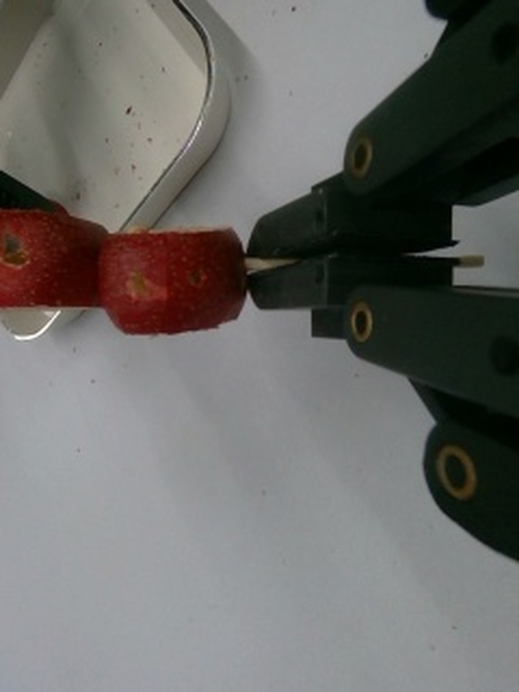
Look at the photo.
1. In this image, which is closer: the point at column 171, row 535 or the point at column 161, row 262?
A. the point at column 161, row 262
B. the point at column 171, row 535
A
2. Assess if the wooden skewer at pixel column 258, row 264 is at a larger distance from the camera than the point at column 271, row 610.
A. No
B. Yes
A
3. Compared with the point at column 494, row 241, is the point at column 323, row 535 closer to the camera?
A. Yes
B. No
B
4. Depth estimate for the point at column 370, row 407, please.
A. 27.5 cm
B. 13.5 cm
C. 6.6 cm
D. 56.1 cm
B
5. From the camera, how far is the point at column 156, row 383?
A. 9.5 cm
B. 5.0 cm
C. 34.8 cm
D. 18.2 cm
D
